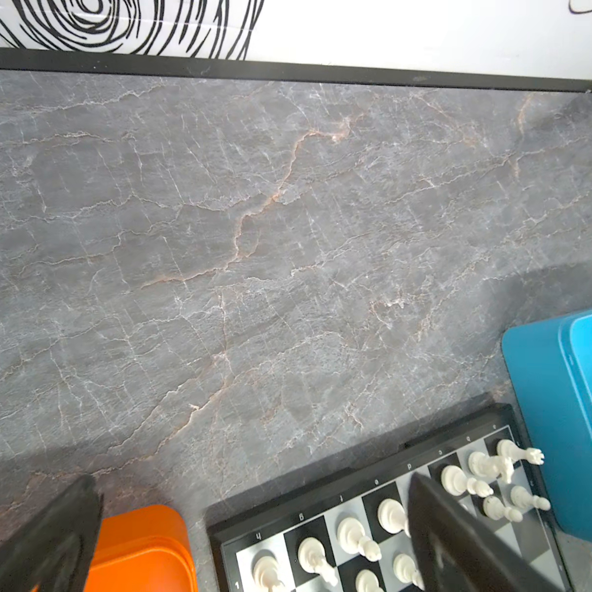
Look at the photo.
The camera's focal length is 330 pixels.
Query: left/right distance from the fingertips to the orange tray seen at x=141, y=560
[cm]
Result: left 5.6
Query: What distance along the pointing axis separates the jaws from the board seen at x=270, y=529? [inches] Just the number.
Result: 2.8
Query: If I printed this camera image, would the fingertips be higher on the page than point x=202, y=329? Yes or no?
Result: No
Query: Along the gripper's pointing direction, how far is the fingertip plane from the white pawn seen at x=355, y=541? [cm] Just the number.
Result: 6.7
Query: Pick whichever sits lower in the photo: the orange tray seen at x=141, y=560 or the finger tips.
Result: The orange tray seen at x=141, y=560
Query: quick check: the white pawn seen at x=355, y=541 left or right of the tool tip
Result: right
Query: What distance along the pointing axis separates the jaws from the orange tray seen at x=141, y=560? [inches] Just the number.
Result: 1.3
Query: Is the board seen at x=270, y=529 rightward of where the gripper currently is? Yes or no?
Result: Yes
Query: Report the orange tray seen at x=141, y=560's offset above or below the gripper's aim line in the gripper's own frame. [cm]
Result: down 9.4
